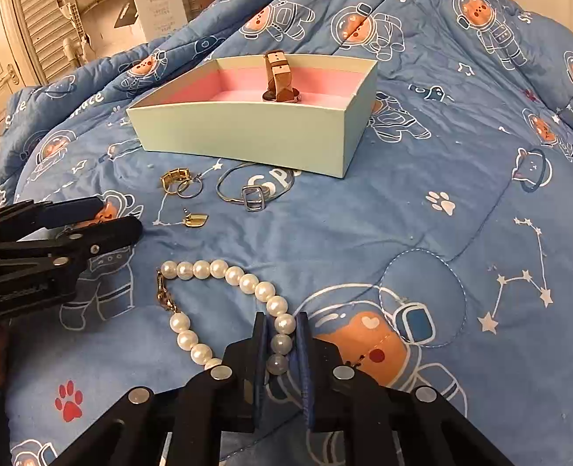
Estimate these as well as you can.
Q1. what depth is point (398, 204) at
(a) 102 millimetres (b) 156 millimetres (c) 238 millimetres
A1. (b)

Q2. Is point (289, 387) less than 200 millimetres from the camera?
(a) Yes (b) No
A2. (a)

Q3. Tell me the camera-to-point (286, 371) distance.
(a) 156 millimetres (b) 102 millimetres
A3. (b)

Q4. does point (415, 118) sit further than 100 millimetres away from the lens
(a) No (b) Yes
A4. (b)

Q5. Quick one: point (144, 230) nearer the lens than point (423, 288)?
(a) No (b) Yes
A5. (a)

